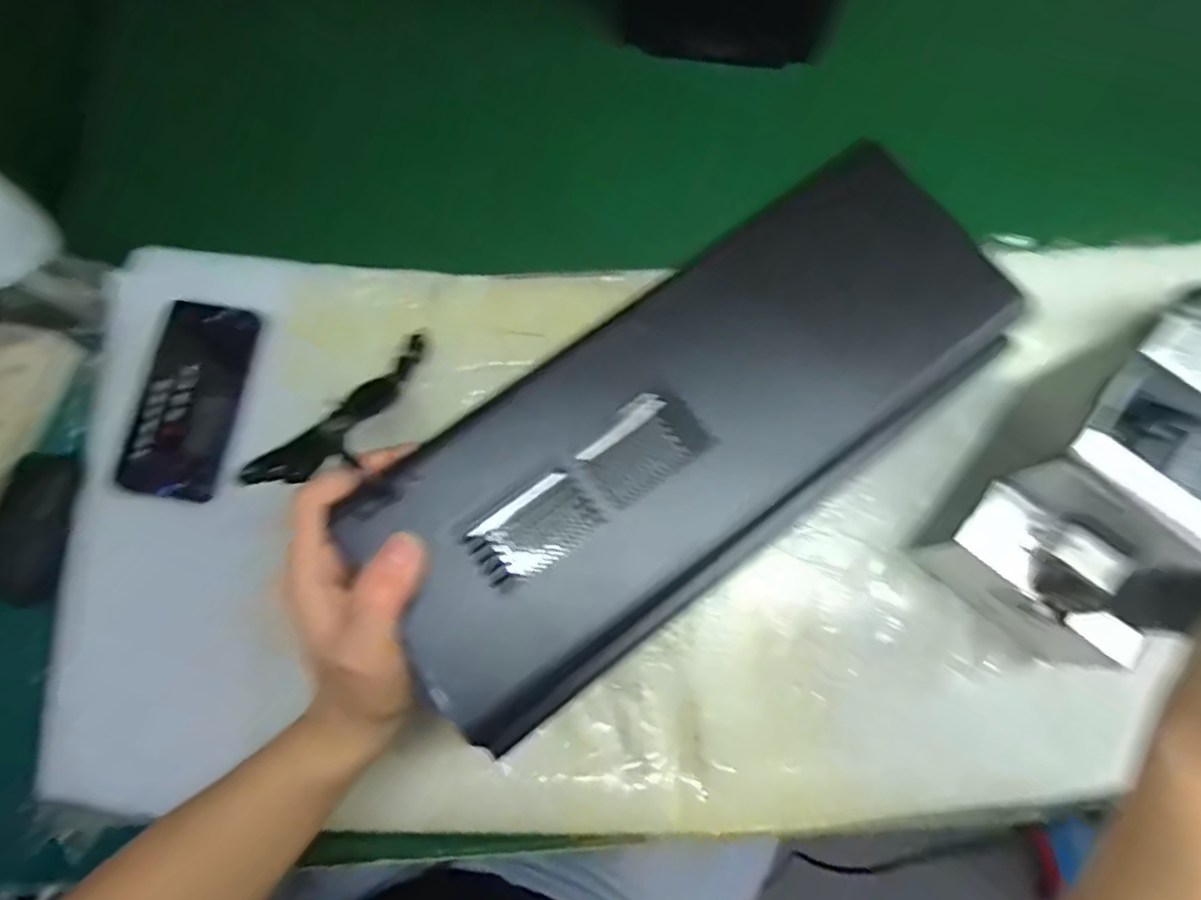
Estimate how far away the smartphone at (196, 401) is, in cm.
50.1
